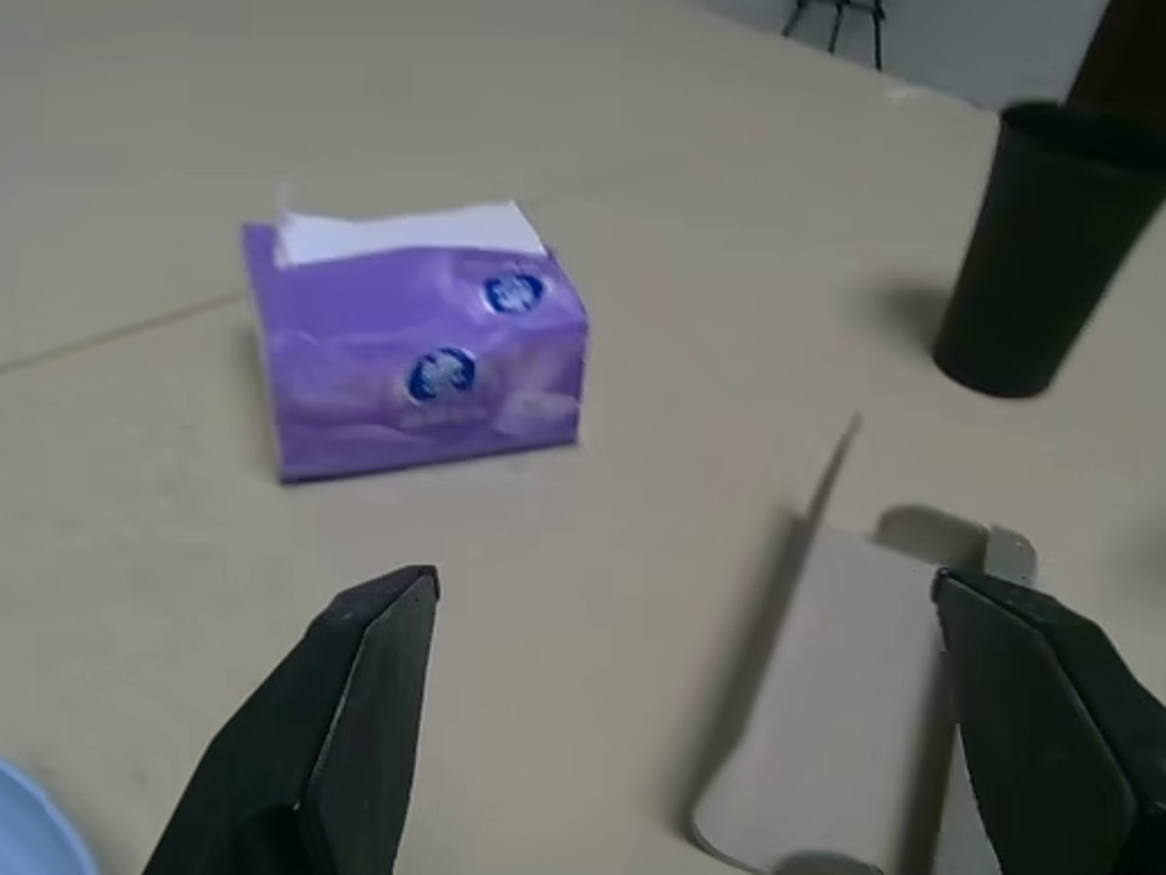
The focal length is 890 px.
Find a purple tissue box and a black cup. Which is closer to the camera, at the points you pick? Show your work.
Purple tissue box: pixel (410, 356), depth ≈ 31.0 cm
Black cup: pixel (1083, 179), depth ≈ 35.2 cm
Comparison: 31.0 < 35.2
Answer: purple tissue box
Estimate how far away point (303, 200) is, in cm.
50.3
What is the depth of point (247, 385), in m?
0.374
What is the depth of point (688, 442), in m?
0.381
